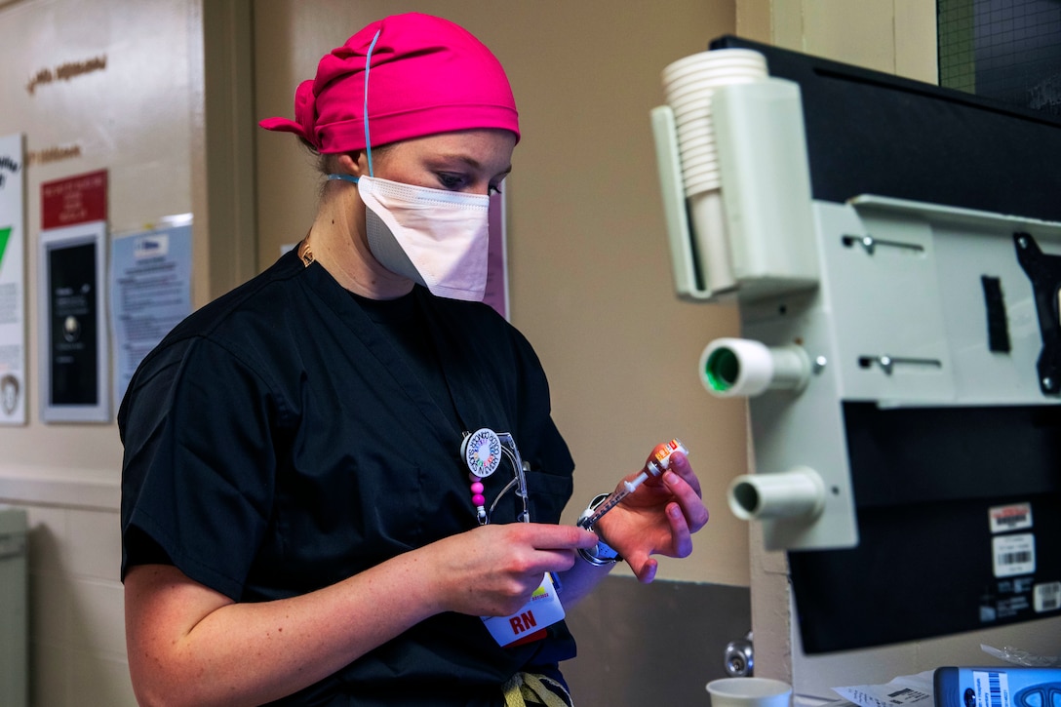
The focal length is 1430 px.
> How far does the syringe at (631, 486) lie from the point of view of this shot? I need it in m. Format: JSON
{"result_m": 1.302}
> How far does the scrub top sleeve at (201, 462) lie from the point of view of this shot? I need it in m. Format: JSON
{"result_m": 1.186}
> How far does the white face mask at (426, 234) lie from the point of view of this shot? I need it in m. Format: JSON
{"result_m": 1.325}
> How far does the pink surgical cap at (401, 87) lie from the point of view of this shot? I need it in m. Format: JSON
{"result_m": 1.305}
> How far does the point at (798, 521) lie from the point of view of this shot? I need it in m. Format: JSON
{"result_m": 0.922}
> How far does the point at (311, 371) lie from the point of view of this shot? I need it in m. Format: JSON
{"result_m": 1.269}
